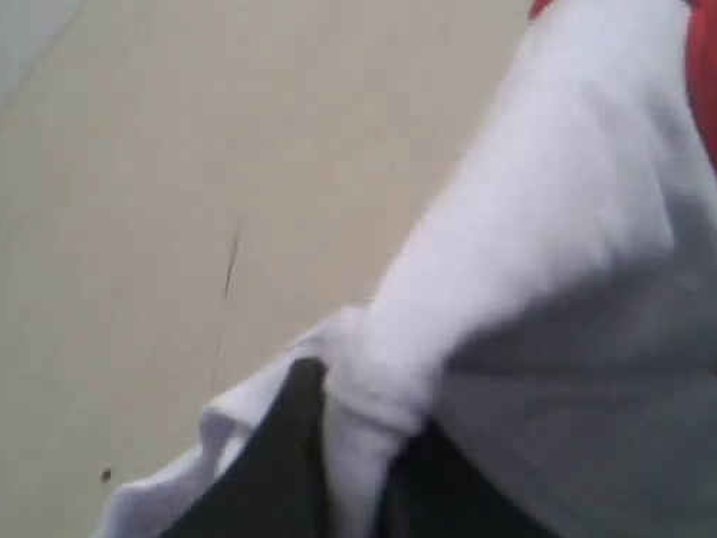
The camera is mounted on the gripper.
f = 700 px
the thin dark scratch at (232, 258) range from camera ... 51.3 centimeters
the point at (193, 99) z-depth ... 58.0 centimeters
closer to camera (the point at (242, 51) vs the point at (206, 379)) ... the point at (206, 379)
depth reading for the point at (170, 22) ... 62.3 centimeters
